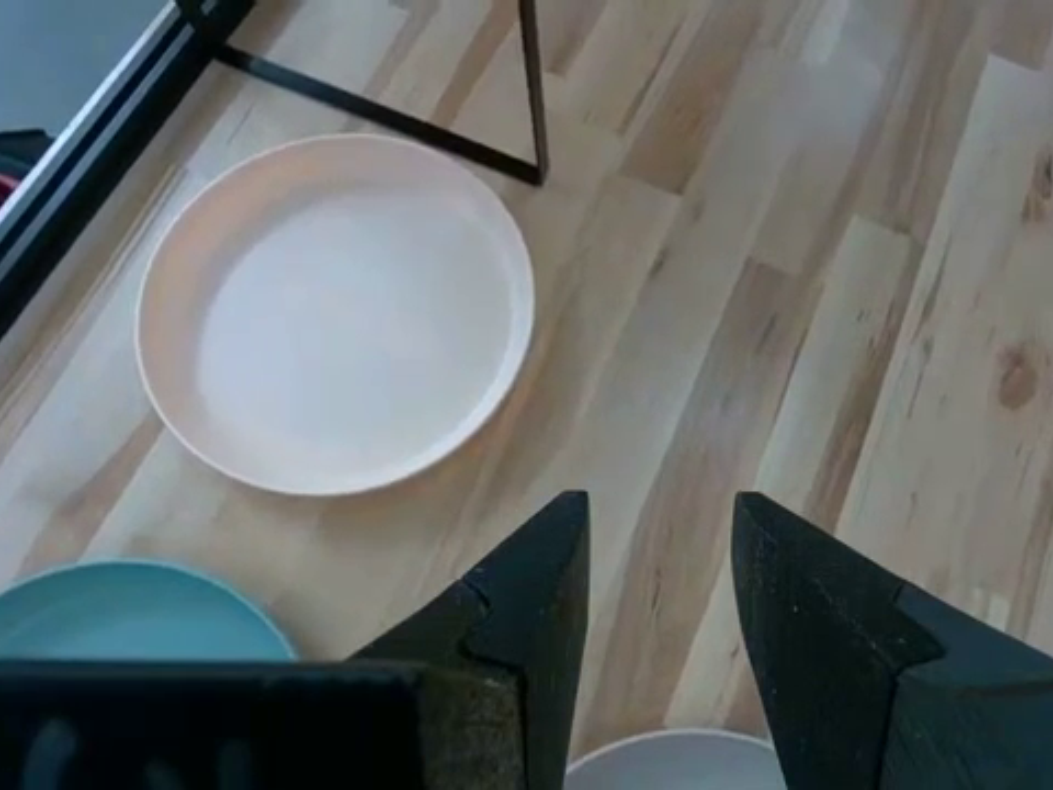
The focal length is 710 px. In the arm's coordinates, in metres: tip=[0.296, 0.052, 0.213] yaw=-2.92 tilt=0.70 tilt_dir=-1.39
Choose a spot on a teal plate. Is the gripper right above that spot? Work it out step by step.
Teal plate: at (97, 637)
Going straight down, the gripper lands at: (612, 615)
Offset right in the picture ~ -0.224 m
Offset up in the picture ~ -0.011 m
Picture right, in the arm's axes = (cos(yaw), sin(yaw)) = (cos(-2.92), sin(-2.92)) = (-0.976, -0.220)
Picture up, in the arm's axes = (-sin(yaw), cos(yaw)) = (0.220, -0.976)
Move = offset right * picture right + offset up * picture up = -0.224 * (-0.976, -0.220) + (-0.011) * (0.220, -0.976) = (0.216, 0.060) m
Target = tip + move = (0.296, 0.052) + (0.216, 0.060) = (0.512, 0.112) m
Length of the move = sqrt(0.216**2 + 0.060**2) = 0.224 m
Lined up (within 0.02 m)? 0.224 >= 0.02, so no
